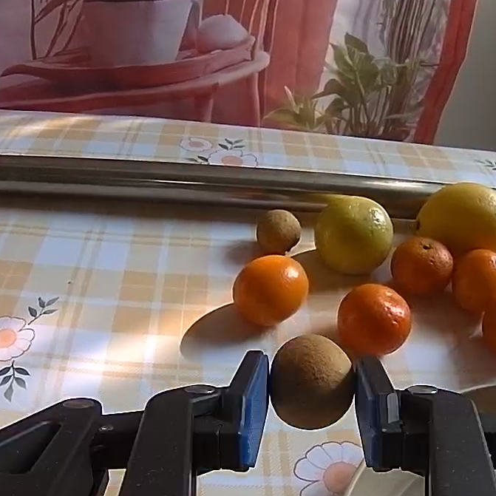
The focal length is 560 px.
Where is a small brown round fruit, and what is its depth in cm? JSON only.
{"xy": [312, 386], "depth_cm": 13.5}
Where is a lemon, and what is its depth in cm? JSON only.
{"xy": [464, 216], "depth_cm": 33.4}
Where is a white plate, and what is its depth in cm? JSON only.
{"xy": [374, 492], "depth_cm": 19.6}
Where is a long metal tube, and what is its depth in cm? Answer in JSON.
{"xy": [213, 185], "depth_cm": 35.7}
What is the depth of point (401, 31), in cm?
91.8
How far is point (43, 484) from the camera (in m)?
0.066
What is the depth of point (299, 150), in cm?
46.7
